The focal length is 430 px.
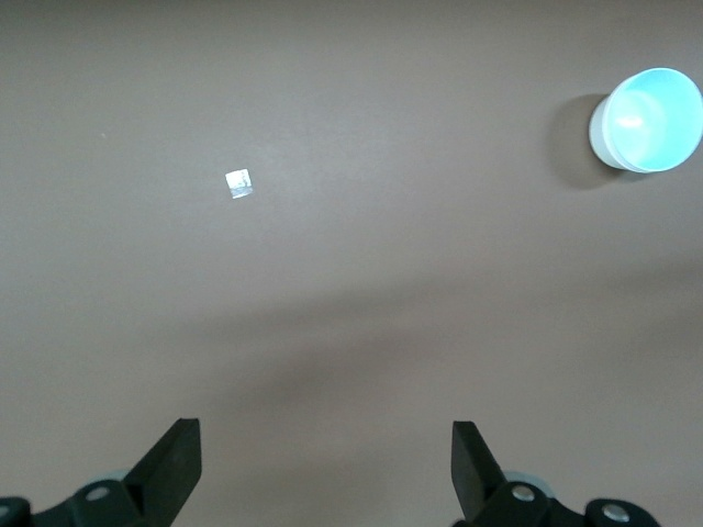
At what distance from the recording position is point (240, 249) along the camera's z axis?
515mm

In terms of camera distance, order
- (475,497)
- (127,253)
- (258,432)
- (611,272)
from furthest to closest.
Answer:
(611,272) > (258,432) > (127,253) > (475,497)

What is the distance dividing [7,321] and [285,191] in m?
0.36

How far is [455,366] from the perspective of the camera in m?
0.56

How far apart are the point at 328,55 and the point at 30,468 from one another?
0.61m

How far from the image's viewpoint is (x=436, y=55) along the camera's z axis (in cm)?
52.1

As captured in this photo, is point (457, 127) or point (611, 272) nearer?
point (457, 127)

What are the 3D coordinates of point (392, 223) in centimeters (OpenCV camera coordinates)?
(4.7, -5.6, 53.3)

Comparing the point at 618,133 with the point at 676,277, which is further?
the point at 676,277

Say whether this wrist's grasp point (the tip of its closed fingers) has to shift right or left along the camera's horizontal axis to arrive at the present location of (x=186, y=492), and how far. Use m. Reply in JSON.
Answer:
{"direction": "left", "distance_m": 0.045}

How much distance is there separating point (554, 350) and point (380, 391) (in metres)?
0.24

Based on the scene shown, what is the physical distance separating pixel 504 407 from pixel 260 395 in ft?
1.06

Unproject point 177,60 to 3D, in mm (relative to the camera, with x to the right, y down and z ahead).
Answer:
(-205, -240, 488)

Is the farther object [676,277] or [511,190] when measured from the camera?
[676,277]

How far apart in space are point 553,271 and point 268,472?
0.46 meters

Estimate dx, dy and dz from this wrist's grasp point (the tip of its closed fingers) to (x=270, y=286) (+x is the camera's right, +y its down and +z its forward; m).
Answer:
(-0.093, -0.041, 0.359)

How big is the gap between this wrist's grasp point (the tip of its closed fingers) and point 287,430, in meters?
0.41

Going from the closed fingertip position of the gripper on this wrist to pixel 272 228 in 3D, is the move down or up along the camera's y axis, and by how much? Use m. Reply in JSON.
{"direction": "up", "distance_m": 0.110}

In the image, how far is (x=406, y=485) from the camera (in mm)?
567

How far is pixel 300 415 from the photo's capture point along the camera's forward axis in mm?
543

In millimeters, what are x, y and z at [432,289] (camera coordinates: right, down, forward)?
(99, 27, 547)

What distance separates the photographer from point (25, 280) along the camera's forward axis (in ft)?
1.61

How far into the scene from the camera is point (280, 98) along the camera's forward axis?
0.51m

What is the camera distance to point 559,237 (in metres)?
0.56

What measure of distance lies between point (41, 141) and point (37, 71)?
7.6cm

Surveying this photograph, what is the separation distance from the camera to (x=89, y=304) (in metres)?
0.50

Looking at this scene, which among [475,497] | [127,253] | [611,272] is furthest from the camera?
[611,272]
